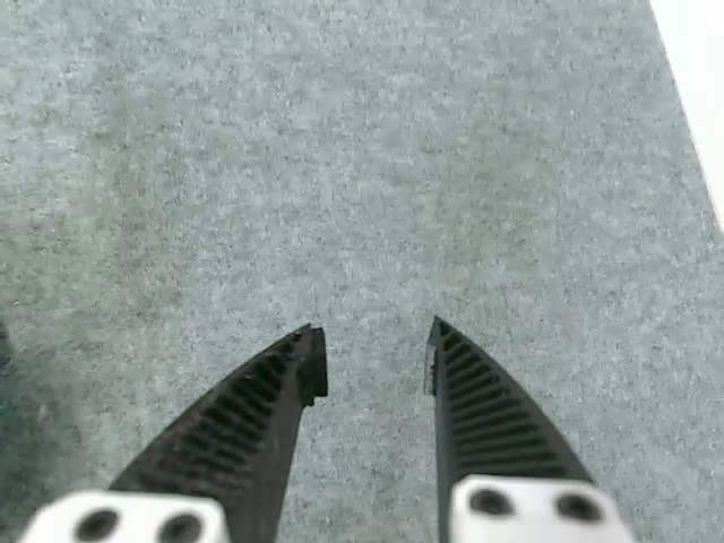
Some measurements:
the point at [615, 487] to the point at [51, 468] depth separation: 1.9 inches
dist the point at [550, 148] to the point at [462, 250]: 3.7 inches
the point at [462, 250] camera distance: 12.5 inches
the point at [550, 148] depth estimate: 13.3 inches
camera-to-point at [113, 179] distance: 11.3 inches
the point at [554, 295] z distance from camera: 12.7 inches
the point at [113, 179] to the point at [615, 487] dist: 13.6 inches
